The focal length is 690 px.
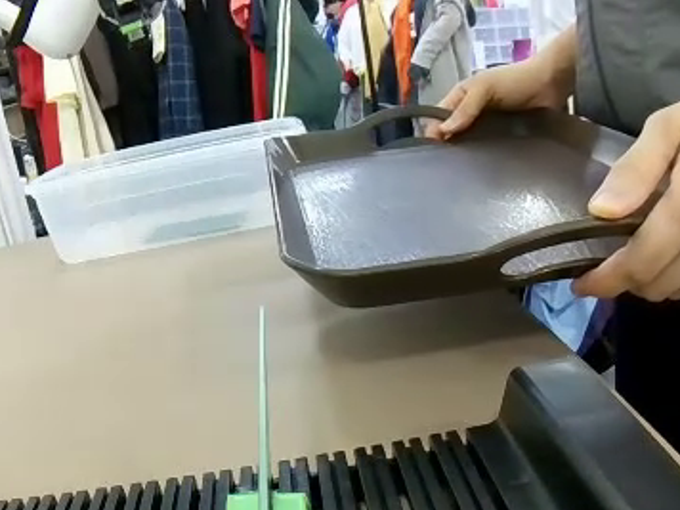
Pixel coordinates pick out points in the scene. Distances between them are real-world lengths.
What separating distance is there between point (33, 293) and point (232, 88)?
132.2 cm

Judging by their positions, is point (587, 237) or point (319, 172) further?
point (319, 172)

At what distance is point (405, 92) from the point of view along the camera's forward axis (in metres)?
3.35

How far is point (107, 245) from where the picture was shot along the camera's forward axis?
75.4 cm

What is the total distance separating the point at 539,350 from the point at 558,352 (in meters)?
0.01

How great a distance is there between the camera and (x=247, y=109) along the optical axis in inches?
75.23

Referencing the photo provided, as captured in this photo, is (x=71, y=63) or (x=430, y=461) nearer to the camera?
(x=430, y=461)

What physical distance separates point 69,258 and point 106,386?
39.4 cm

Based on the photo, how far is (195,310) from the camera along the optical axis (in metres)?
0.53

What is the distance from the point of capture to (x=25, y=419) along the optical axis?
381mm

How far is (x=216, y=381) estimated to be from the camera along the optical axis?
0.40 meters

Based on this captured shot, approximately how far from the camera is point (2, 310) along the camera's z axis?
62.3cm

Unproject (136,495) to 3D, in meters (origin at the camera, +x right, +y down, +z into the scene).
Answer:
(-0.082, 0.097, 0.259)

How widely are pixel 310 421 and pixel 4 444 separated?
177 millimetres

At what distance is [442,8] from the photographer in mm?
3145

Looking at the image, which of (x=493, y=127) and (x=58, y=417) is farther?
(x=493, y=127)

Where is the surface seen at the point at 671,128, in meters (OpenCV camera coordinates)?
(0.155, -0.062, 0.296)

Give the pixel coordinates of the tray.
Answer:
(449, 214)
